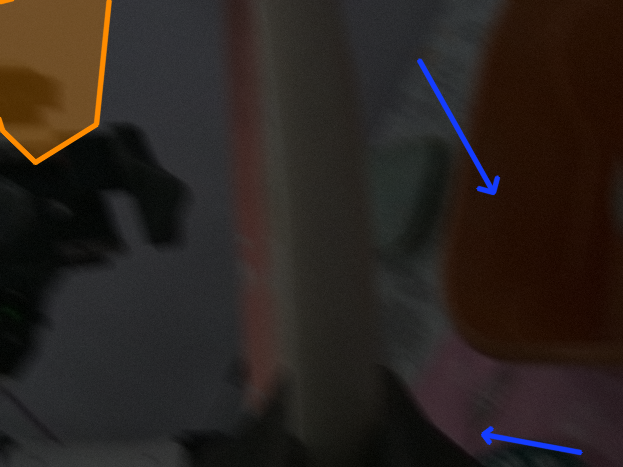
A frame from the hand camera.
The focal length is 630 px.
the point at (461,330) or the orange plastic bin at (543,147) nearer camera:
the point at (461,330)
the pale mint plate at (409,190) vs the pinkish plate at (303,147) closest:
the pinkish plate
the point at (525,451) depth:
45.3 centimetres
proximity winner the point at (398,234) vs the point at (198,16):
the point at (398,234)
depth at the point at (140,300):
97.7 centimetres
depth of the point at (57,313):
95.4 centimetres
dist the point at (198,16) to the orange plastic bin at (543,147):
56.6 centimetres
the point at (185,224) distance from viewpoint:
95.2 centimetres
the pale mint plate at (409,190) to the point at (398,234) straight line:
5.2 centimetres
